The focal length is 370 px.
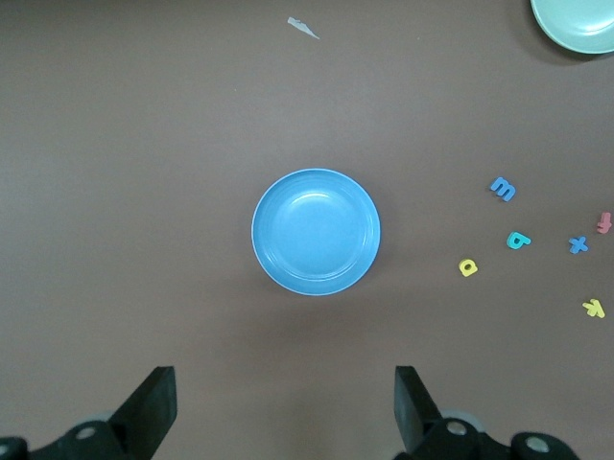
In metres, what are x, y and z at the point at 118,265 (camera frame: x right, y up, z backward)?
(-0.316, -0.052, -0.610)

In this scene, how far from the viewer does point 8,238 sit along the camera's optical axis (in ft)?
1.991

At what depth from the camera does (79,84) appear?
57.0cm

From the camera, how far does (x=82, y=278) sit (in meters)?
0.614

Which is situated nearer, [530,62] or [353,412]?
[530,62]

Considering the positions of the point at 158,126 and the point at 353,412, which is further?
the point at 353,412

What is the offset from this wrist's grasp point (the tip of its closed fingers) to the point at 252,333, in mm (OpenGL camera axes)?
(-85, -105, -457)

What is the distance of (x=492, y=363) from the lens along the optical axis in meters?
0.619

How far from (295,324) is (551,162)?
47.9 cm

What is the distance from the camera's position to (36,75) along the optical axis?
0.569m

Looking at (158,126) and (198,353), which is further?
(198,353)

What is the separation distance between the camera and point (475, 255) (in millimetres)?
595

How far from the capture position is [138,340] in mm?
627

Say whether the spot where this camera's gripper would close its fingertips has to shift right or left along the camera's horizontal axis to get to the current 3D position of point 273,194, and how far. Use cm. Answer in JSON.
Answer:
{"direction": "left", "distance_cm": 4.5}

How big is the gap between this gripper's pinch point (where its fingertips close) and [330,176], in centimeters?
43.0

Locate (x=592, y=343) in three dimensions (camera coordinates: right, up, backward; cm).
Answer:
(46.8, -18.2, -61.1)

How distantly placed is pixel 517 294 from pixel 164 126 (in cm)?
62.5

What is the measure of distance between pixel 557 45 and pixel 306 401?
27.00 inches

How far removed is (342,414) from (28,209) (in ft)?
2.050

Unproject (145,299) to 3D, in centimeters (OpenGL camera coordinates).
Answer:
(-27.4, -10.9, -61.7)

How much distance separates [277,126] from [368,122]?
14.0cm

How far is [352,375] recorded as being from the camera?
62.7 cm

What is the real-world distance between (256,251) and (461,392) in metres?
0.421

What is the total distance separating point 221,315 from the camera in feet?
2.027

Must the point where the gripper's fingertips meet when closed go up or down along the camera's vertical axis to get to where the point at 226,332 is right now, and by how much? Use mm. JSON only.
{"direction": "down", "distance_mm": 102}
